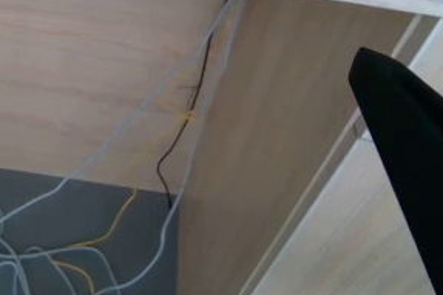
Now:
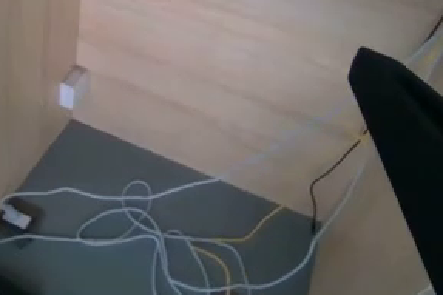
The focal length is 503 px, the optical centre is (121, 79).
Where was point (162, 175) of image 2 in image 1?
[12, 190]
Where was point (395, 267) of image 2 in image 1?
[231, 248]
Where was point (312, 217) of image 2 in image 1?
[166, 192]
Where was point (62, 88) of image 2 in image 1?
out of view
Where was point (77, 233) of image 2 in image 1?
out of view
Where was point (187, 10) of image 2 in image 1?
out of view
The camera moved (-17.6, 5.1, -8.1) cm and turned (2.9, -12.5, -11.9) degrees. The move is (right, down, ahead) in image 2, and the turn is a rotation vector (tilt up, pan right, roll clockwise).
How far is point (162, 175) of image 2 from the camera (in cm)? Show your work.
In image 1: (12, 190)
Lens distortion: small
Without the rotation = (12, 190) rotated by (-2.9, 12.5, 11.9) degrees = (99, 200)
Parallax in x = 99 − 162 = -63 px
Pixels from centre = 99 − 121 = -22 px
Depth = (focal length × move right − pixels from centre × move ahead) ÷ parallax = (503 × (-17.6) − (-22) × (-8.1)) ÷ (-63) = (-8852.8 − 178.2) ÷ (-63) = -9031 ÷ (-63) = 143.3 cm
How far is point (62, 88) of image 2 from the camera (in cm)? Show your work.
In image 1: out of view, so can't triangulate
Estimated depth ≈ 133.2 cm
